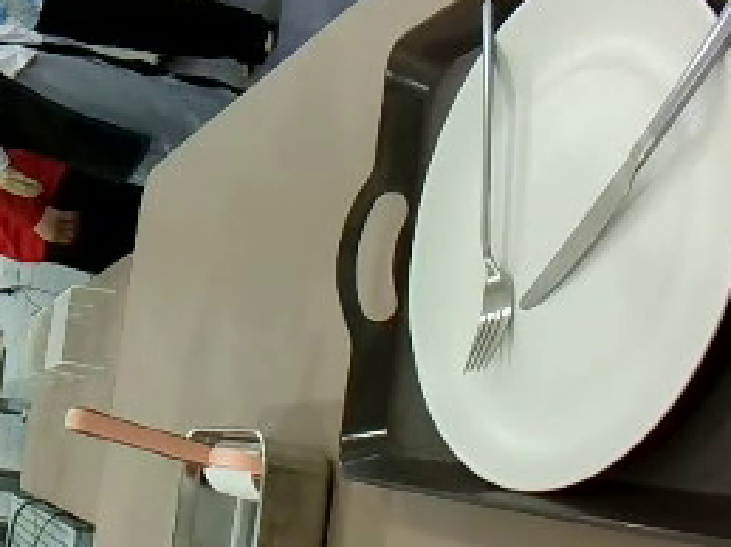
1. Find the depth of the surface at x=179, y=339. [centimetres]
~108.4 cm.
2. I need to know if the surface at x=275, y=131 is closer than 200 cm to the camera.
Yes.
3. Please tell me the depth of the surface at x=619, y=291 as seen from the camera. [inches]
~17.8 in.
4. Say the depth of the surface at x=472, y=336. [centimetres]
~54.8 cm.
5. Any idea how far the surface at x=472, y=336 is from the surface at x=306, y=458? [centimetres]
~19.7 cm.
